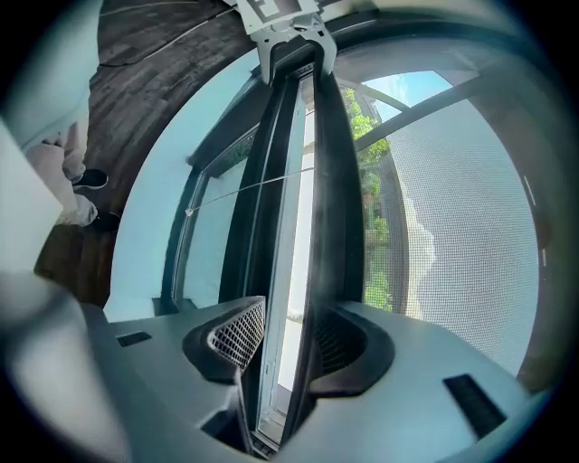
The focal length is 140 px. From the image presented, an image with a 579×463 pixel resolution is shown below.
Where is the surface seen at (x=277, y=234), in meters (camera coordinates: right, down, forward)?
(-0.012, 0.006, 0.157)

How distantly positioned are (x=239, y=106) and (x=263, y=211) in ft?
1.77

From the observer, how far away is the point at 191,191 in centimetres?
77.3

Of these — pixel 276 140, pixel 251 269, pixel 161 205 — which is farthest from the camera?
pixel 161 205

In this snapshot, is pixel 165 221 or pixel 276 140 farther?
pixel 165 221

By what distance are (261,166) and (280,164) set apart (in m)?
0.03

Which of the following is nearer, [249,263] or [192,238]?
[249,263]

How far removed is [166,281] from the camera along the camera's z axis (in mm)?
618

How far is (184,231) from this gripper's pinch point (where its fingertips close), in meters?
0.88

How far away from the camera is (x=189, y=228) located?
0.75 metres

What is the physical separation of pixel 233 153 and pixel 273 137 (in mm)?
580

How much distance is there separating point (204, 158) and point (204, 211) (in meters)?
0.32

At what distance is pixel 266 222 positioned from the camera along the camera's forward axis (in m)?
0.16

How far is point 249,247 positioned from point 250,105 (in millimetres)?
553

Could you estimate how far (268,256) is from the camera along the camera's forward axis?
154mm

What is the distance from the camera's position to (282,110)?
21.5 cm

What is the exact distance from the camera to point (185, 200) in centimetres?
74.6

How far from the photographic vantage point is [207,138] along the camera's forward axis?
572mm

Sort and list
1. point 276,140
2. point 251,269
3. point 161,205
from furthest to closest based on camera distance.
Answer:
point 161,205
point 276,140
point 251,269

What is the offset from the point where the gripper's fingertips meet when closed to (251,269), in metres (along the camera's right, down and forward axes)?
(-0.036, -0.007, 0.047)

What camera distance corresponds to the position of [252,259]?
15.5 cm

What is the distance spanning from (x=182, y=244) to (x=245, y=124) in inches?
29.31

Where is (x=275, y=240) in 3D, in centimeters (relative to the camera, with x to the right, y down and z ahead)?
(-1.4, 1.3, 15.6)

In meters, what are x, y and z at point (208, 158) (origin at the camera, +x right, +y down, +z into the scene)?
(-0.477, -0.427, 0.702)

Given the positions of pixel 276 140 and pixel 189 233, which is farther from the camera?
pixel 189 233

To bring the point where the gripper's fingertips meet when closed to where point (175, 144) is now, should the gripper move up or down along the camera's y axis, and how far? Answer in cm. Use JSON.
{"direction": "up", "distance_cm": 61.4}
